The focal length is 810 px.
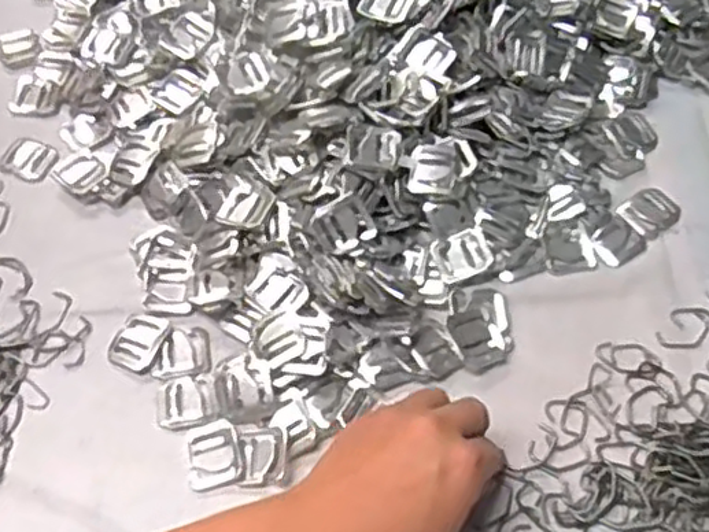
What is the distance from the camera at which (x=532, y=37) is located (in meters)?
0.573

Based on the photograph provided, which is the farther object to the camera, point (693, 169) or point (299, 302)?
point (693, 169)

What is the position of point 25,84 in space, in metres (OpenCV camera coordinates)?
(-0.245, -0.135, 0.610)

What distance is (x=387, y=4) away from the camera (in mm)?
551

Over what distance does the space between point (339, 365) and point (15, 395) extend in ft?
0.621

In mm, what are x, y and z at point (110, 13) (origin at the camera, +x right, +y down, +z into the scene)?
(-189, -196, 633)

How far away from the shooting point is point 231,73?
56.1 cm

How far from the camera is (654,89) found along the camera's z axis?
22.95 inches

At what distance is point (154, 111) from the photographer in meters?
0.581

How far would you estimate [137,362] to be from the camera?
1.589 feet

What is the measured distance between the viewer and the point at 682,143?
0.561 metres

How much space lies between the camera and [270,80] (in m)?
0.551

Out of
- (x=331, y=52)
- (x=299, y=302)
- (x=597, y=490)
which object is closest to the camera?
(x=597, y=490)

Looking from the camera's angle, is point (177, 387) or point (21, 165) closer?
point (177, 387)

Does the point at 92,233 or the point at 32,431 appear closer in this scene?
the point at 32,431

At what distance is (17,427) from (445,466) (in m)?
0.256

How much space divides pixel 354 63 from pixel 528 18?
137mm

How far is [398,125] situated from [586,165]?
0.133 m

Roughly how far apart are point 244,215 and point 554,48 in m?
0.252

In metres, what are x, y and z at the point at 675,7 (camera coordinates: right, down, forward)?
(0.243, -0.196, 0.614)

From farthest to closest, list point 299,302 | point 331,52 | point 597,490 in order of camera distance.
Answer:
point 331,52 > point 299,302 > point 597,490

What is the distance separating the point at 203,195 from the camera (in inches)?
20.88

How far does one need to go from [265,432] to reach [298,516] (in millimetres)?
104
